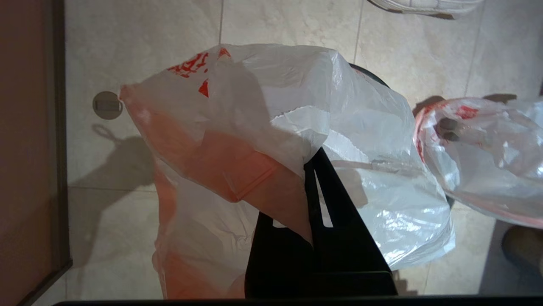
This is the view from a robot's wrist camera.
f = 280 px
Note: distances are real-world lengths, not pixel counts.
Between the spot at 470,240 and the spot at 124,216, the distance is 906 millimeters.
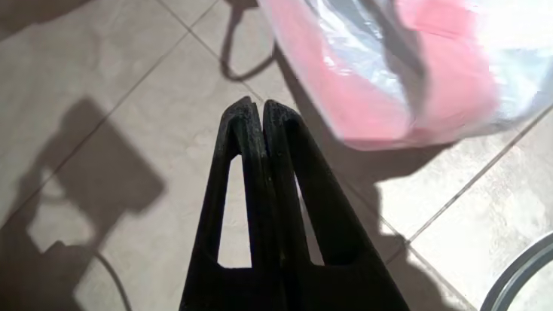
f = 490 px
Between the spot at 200,120 and the pale tiled floor seen at 44,89, the distance is 203 millimeters.
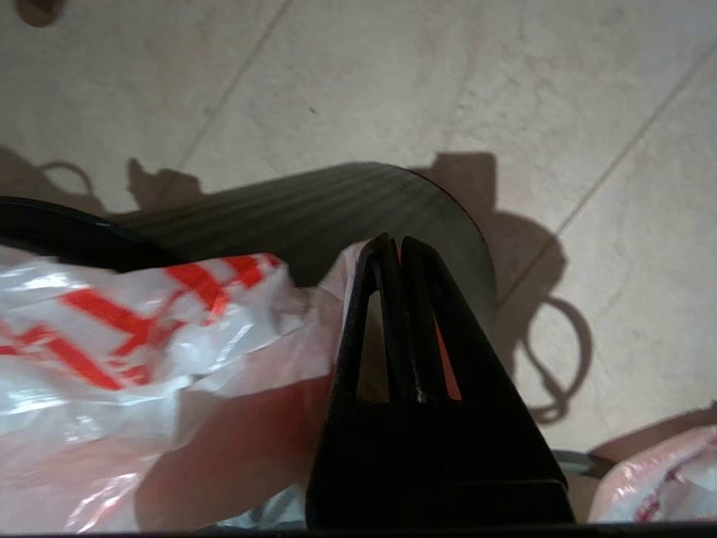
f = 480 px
Between the spot at 452,100 and the spot at 420,28, the distance is 63 millimeters.
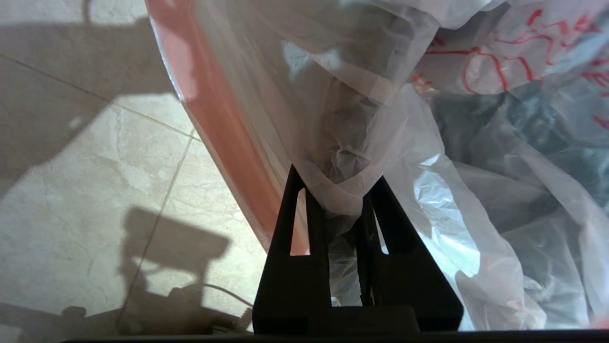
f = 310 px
Between the spot at 141,172 and the spot at 118,203, the distance is 63 millimeters.
